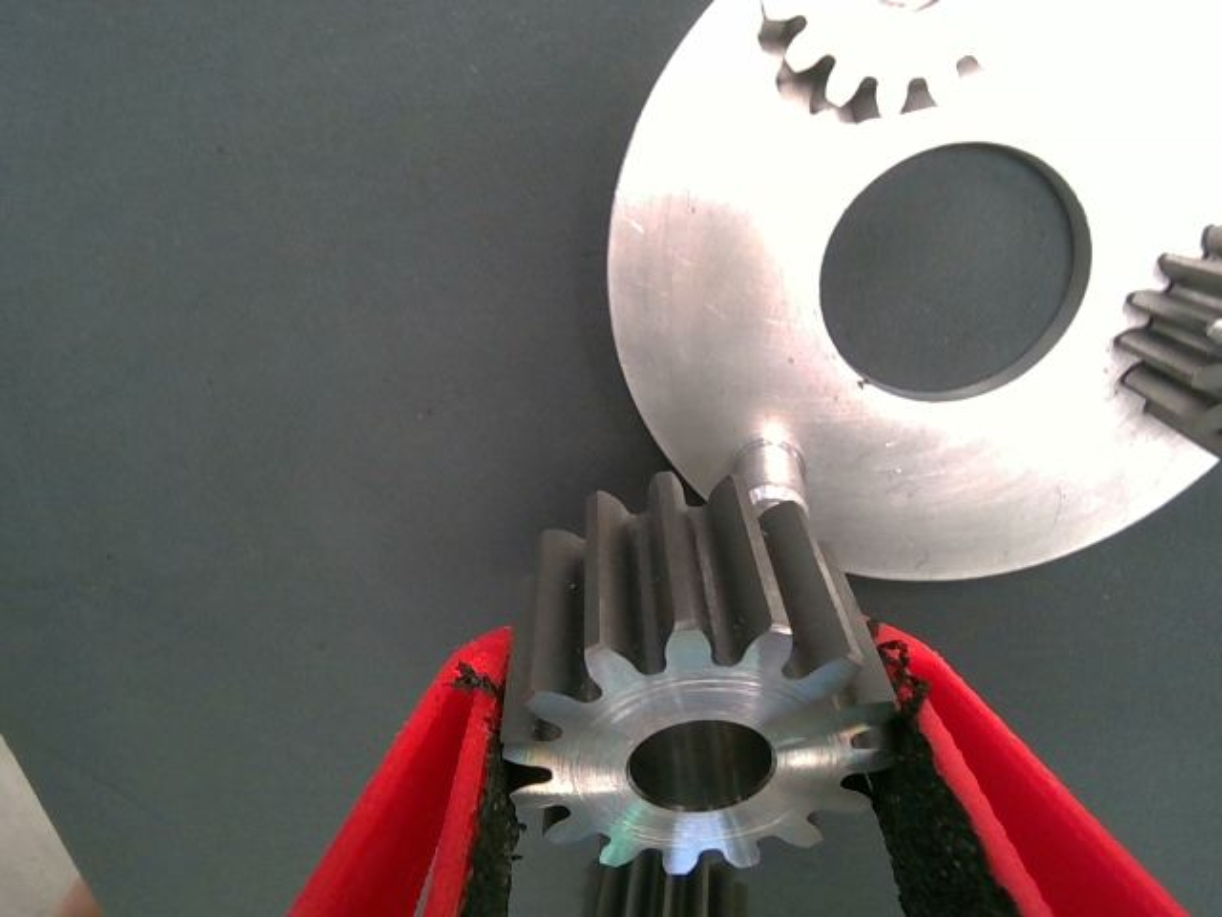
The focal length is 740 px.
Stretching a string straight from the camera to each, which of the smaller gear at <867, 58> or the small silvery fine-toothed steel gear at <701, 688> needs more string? the smaller gear
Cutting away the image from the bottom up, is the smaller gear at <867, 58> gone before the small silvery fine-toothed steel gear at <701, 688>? no
